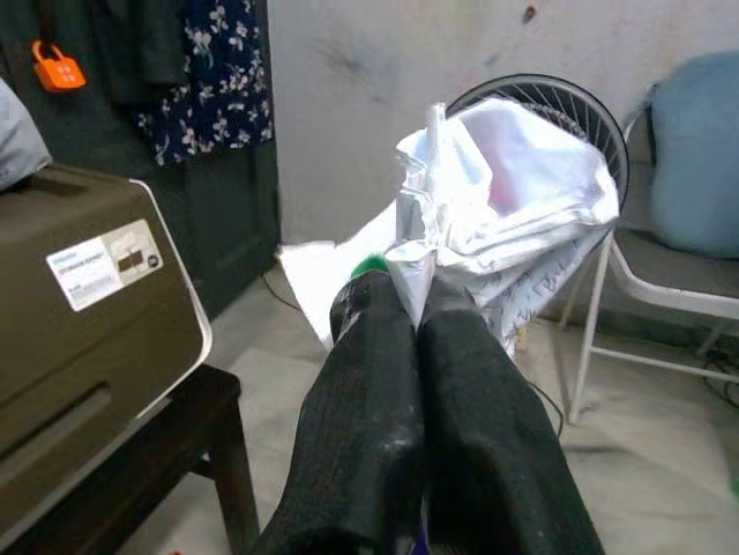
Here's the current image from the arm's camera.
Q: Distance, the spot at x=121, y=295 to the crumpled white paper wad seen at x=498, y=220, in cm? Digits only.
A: 40.4
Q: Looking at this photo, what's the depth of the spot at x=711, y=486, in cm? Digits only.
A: 95.5
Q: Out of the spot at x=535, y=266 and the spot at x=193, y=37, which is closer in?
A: spot at x=535, y=266
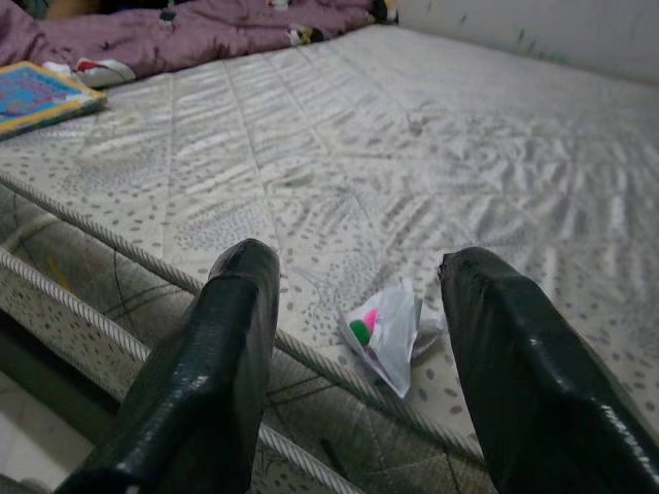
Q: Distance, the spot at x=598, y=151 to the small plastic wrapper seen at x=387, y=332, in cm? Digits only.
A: 60.6
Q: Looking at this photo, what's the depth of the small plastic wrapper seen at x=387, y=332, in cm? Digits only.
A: 28.0
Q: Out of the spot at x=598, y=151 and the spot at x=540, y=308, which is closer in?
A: spot at x=540, y=308
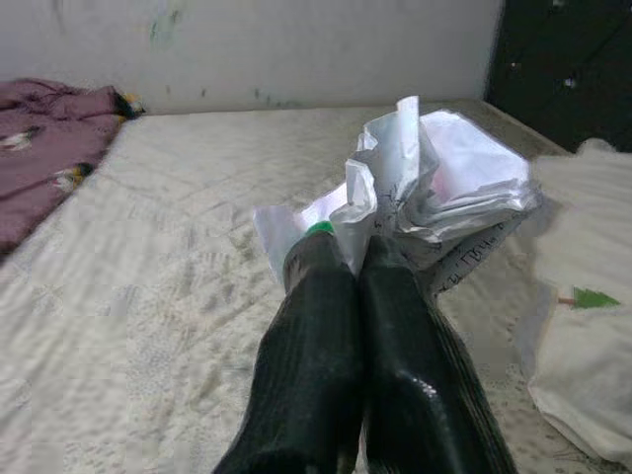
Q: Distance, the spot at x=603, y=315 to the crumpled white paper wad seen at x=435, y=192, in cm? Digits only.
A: 45.1
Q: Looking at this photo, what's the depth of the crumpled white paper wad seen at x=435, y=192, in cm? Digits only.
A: 11.0
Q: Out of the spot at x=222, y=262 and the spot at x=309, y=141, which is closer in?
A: spot at x=222, y=262
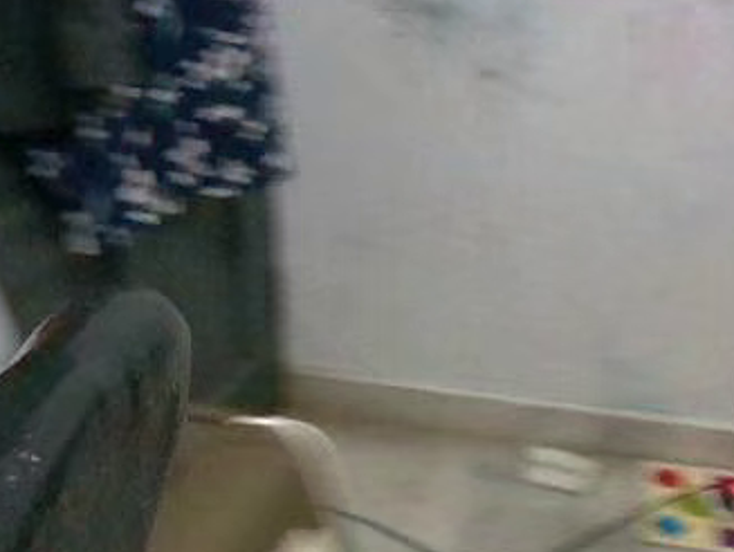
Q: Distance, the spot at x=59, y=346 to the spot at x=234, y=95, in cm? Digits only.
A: 104.2
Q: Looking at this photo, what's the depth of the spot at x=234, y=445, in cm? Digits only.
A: 33.4
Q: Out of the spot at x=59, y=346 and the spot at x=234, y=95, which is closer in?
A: spot at x=59, y=346
